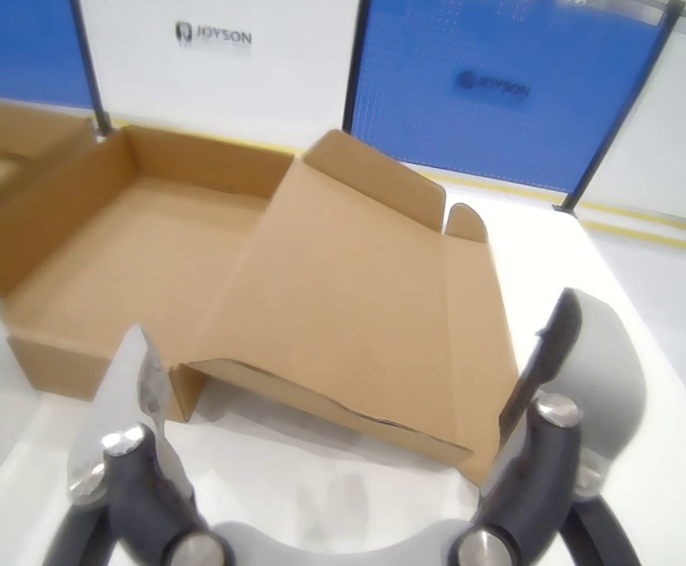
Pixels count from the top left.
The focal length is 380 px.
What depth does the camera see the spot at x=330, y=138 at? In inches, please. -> Around 17.9 inches.
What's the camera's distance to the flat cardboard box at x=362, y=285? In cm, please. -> Around 35.5 centimeters.
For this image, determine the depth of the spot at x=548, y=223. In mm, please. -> Around 571 millimeters.
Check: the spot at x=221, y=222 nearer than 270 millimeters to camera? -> Nope.
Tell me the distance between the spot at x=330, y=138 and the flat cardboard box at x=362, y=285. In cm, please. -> Around 20.1 centimeters.
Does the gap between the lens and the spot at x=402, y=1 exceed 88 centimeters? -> Yep.
